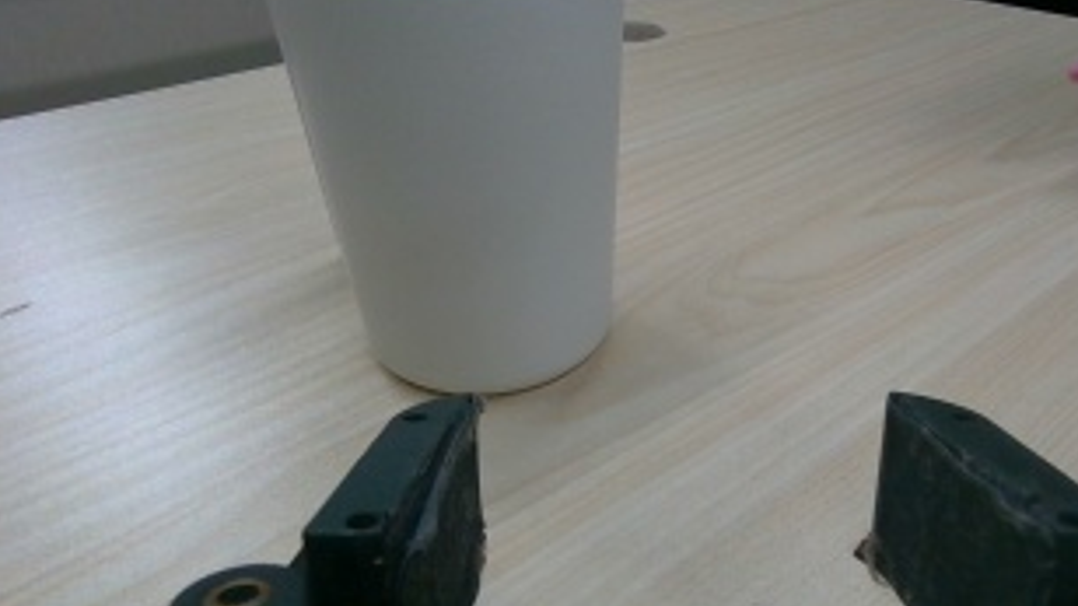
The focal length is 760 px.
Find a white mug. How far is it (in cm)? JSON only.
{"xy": [453, 68], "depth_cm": 14.0}
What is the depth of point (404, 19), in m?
0.134
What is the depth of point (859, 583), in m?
0.151
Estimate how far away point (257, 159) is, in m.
0.320
